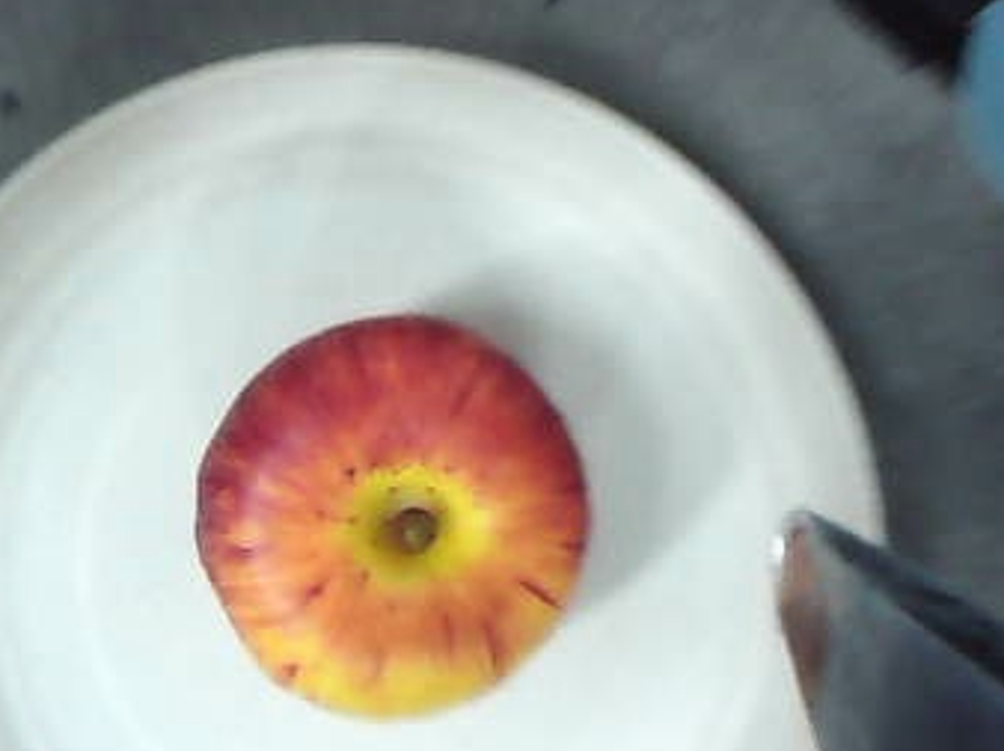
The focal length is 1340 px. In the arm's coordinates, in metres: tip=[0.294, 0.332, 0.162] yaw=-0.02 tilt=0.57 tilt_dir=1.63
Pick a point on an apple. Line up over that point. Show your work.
Apple: pixel (390, 515)
Going straight down, the gripper lands at: (394, 552)
Offset right in the image ≈ -0.001 m
Offset up in the image ≈ 0.006 m
Image right, in the arm's axes = (cos(yaw), sin(yaw)) = (cos(-0.02), sin(-0.02)) = (1.000, -0.020)
Image up, in the arm's axes = (-sin(yaw), cos(yaw)) = (0.020, 1.000)
Move = offset right × image right + offset up × image up = -0.001 × (1.000, -0.020) + 0.006 × (0.020, 1.000) = (-0.001, 0.006) m
Goal = tip + move = (0.294, 0.332) + (-0.001, 0.006) = (0.293, 0.338) m
Length of the move = √((-0.001)² + 0.006²) = 0.006 m
Lined up before the move (within 0.02 m)? 0.006 < 0.02, so yes
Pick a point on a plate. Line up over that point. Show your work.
Plate: pixel (90, 342)
Going straight down, the gripper lands at: (394, 552)
Offset right in the image ≈ -0.065 m
Offset up in the image ≈ 0.042 m
Image right, in the arm's axes = (cos(yaw), sin(yaw)) = (cos(-0.02), sin(-0.02)) = (1.000, -0.020)
Image up, in the arm's axes = (-sin(yaw), cos(yaw)) = (0.020, 1.000)
Move = offset right × image right + offset up × image up = -0.065 × (1.000, -0.020) + 0.042 × (0.020, 1.000) = (-0.064, 0.043) m
Goal = tip + move = (0.294, 0.332) + (-0.064, 0.043) = (0.230, 0.375) m
Length of the move = √((-0.064)² + 0.043²) = 0.077 m
Lined up before the move (within 0.02 m)? 0.077 ≥ 0.02, so no
